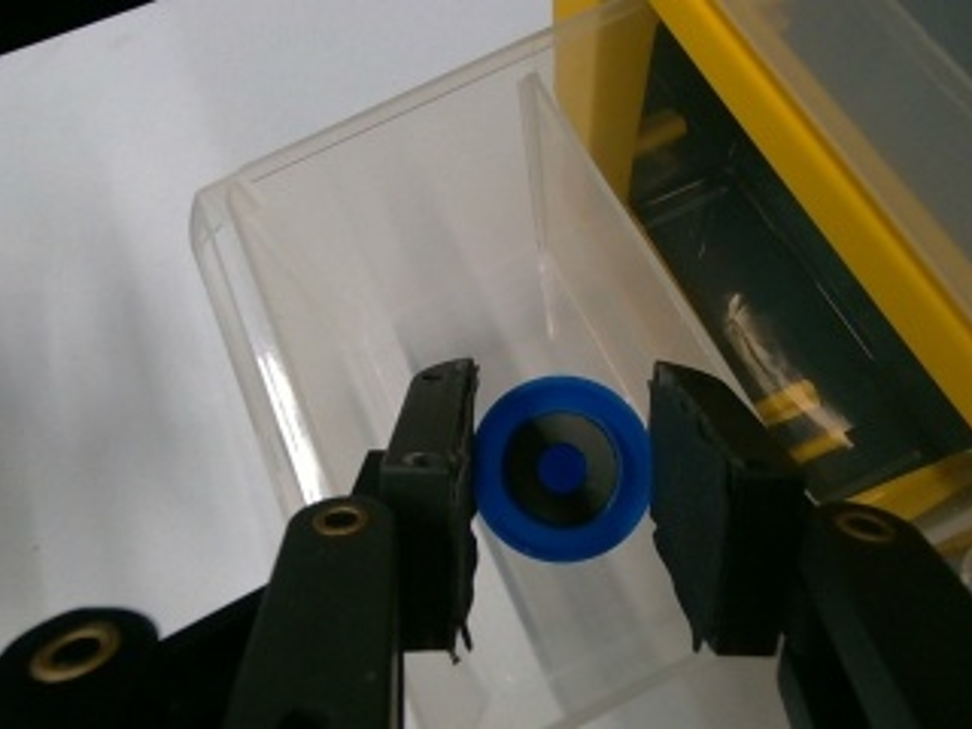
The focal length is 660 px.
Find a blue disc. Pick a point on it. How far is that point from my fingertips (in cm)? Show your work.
Where the fingertips would meet: at (549, 402), depth ≈ 11.2 cm
Blue disc: at (563, 441), depth ≈ 8.6 cm
Forward = object depth - fingertip depth = 8.6 - 11.2 = -2.6 cm
Right of the fingertips ≈ 0.0 cm
Down from the fingertips ≈ 0.4 cm
Distance = √(forward² + right² + down²) = √((-2.6)² + 0.0² + 0.4²) = 2.6 cm
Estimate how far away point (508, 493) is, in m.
0.085
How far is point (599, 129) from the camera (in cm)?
17.9
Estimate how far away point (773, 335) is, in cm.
19.5
